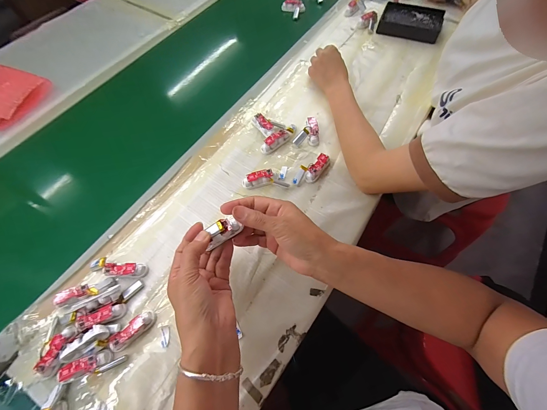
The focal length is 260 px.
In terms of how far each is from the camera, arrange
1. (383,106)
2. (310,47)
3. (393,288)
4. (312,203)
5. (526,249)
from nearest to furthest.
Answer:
(393,288) < (312,203) < (383,106) < (310,47) < (526,249)

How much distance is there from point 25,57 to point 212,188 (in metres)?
0.671

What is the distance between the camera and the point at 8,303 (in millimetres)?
639

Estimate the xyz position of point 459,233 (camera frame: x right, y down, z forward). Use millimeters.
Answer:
(585, 88, 808)

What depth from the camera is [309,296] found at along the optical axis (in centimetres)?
36.2

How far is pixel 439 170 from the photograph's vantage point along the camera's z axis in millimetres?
308

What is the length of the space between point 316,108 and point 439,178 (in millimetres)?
292

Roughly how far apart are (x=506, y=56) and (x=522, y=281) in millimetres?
1097

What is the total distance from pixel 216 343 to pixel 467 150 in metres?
0.338

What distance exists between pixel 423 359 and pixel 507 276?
0.737 metres

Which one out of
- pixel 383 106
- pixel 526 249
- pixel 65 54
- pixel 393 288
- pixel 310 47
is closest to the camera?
pixel 393 288

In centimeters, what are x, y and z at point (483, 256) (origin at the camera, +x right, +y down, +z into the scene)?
(84.1, 20.5, 103.0)

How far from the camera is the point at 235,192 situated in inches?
17.38

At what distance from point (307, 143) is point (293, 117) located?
0.072 m

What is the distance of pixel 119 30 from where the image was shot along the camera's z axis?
2.294 feet

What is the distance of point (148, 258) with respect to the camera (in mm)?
396

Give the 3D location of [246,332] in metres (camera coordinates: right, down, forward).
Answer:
(-0.036, 0.169, 0.343)

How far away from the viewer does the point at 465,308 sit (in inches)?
11.27

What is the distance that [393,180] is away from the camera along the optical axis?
14.25 inches

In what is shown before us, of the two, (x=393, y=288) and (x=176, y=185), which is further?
(x=176, y=185)

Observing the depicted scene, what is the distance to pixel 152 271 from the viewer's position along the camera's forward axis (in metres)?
0.389

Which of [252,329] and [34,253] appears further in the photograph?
[34,253]

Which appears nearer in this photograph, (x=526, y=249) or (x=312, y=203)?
(x=312, y=203)
